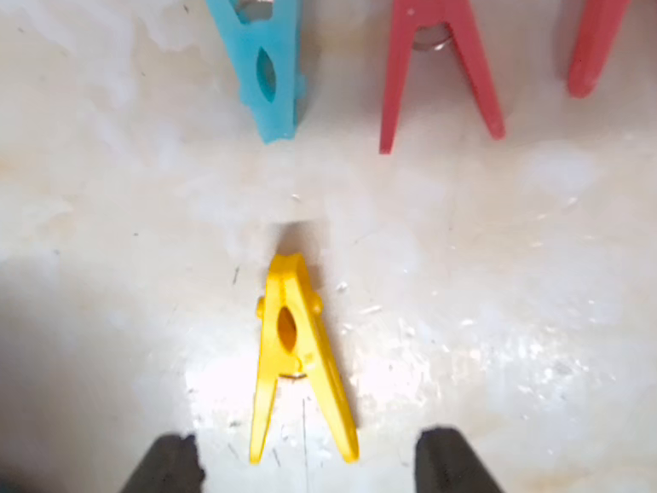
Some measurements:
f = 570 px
Seen from the camera, the spot at <209, 450> lies at a depth of 181 mm.
In camera coordinates, the spot at <504, 461> has a depth of 176 mm.
The spot at <25, 471> lies at roughly 187 mm from the camera.
The depth at the spot at <210, 293> is 164 mm.
Of the spot at <164, 350> and the spot at <262, 48>, the camera is farther from the spot at <164, 350>.
